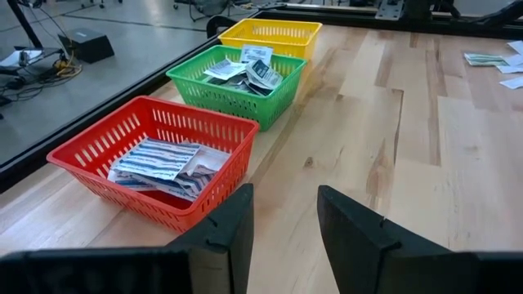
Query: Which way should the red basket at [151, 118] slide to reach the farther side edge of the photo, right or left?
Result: Right
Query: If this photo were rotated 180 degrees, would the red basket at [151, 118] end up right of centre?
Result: Yes
